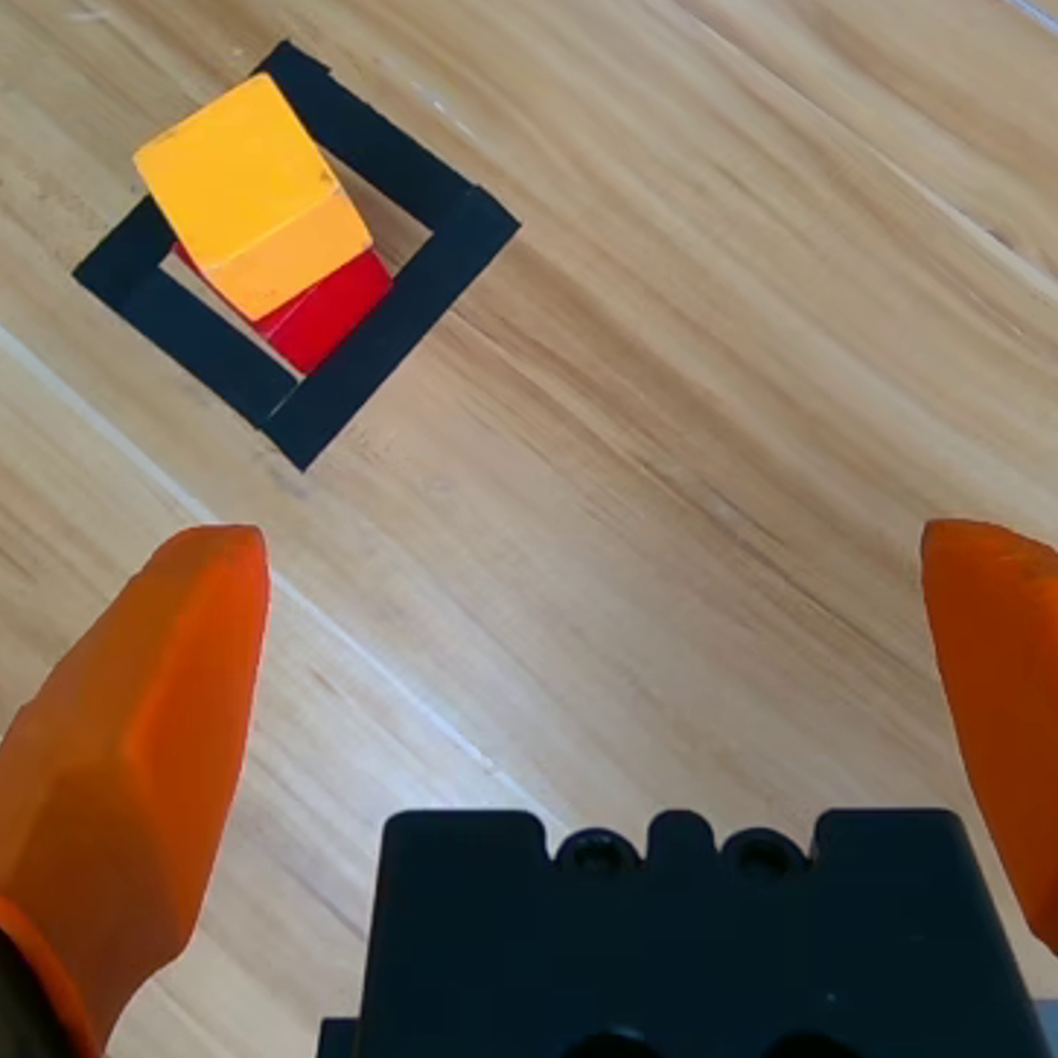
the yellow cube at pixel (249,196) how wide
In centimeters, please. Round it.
4
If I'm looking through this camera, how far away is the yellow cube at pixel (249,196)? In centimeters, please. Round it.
28
